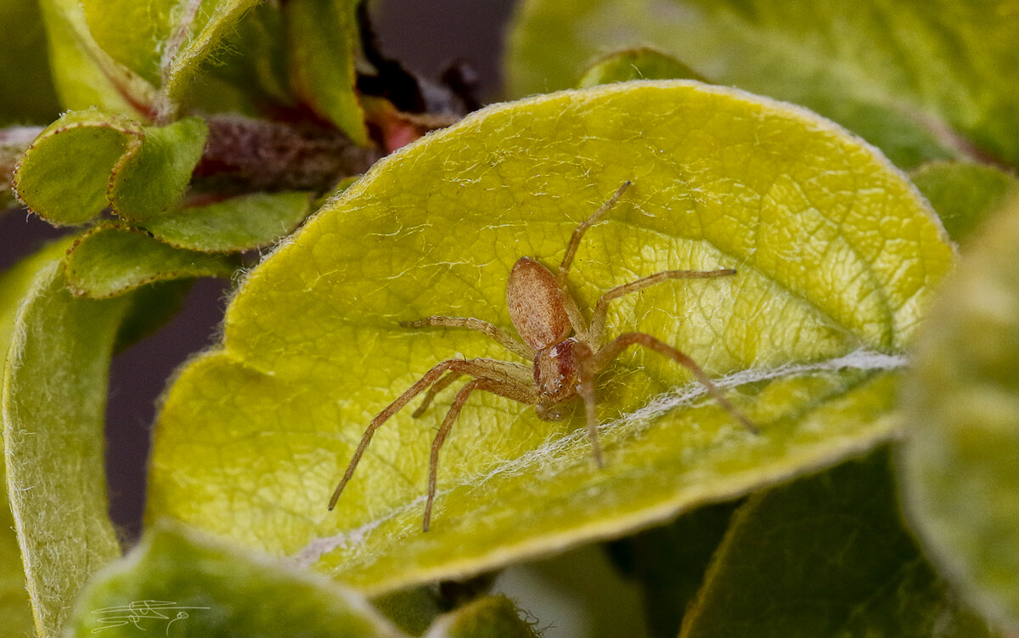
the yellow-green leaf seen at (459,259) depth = 4.3 cm.
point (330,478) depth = 4.5 cm.
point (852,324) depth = 3.8 cm.
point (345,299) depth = 4.3 cm.
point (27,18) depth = 5.1 cm.
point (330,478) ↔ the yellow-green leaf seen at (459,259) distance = 0.8 cm.
